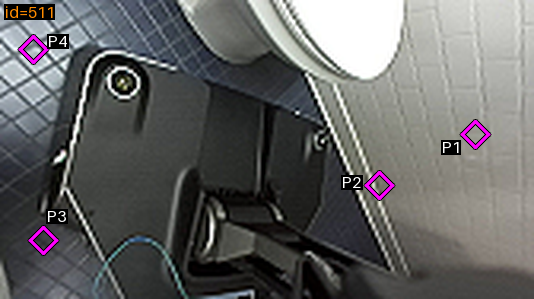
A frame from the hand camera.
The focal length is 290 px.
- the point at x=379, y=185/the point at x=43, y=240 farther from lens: The point at x=379, y=185.
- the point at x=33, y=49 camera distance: 0.575 m.
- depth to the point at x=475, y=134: 0.877 m.
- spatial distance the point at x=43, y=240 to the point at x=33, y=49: 0.412 m.
